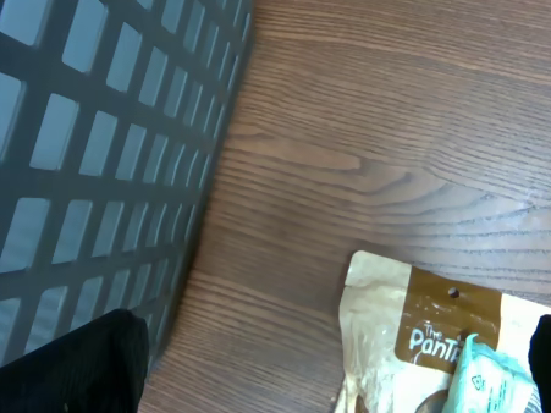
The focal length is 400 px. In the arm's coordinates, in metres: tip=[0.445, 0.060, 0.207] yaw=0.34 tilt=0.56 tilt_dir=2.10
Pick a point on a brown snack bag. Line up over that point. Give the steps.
Brown snack bag: at (412, 310)
Spot straight below the gripper: (363, 265)
Offset right in the picture ≈ 0.035 m
Offset up in the picture ≈ -0.030 m
Picture right, in the arm's axes = (cos(yaw), sin(yaw)) = (cos(0.34), sin(0.34)) = (0.943, 0.333)
Picture up, in the arm's axes = (-sin(yaw), cos(yaw)) = (-0.333, 0.943)
Move = offset right × picture right + offset up × picture up = 0.035 × (0.943, 0.333) + (-0.030) × (-0.333, 0.943) = (0.043, -0.017) m
Target = tip + move = (0.445, 0.060) + (0.043, -0.017) = (0.488, 0.043) m
Distance to move = √(0.043² + (-0.017)²) = 0.046 m
Lined up before the move (within 0.02 m)? 0.046 ≥ 0.02, so no
